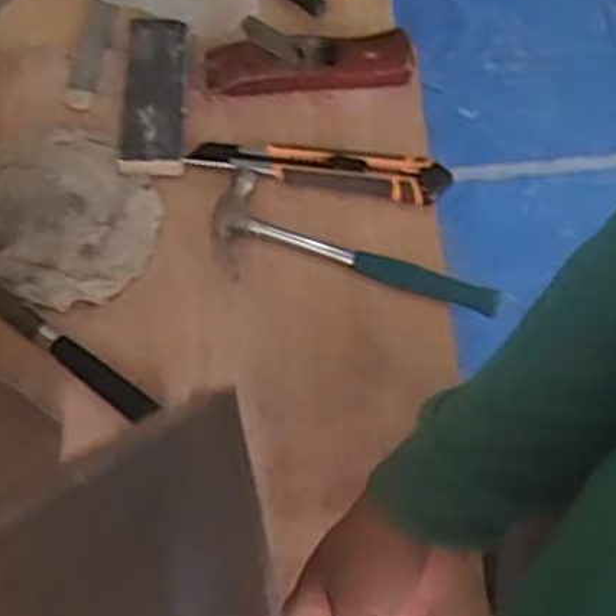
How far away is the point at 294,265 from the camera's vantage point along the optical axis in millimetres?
801

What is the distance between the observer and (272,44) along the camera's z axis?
2.787 ft

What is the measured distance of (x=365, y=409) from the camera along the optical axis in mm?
752

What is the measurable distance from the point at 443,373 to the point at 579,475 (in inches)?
12.95

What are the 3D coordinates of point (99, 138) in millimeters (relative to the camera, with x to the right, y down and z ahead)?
(-191, -155, 841)

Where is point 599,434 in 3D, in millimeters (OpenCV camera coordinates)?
(131, 57, 424)

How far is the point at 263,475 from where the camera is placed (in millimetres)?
721

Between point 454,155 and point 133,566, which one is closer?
point 133,566

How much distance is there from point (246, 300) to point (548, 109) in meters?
1.030

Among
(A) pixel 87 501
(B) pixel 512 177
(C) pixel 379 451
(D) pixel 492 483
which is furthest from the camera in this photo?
(B) pixel 512 177

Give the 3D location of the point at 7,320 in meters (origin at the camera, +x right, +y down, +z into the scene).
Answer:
(-0.252, 0.010, 0.767)

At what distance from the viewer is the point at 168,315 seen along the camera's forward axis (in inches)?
30.44

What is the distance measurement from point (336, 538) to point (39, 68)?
583mm

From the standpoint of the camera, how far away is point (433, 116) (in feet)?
5.306

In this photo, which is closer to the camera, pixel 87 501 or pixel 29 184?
pixel 87 501

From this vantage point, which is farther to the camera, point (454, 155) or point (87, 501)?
point (454, 155)

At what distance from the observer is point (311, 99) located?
34.27 inches

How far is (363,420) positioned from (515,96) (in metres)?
1.065

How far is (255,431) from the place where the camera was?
2.422 feet

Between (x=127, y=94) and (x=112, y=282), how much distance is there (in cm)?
19.1

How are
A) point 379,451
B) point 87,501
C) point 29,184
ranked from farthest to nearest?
1. point 29,184
2. point 379,451
3. point 87,501

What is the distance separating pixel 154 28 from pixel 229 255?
244mm

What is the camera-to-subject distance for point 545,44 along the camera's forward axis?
1696 millimetres
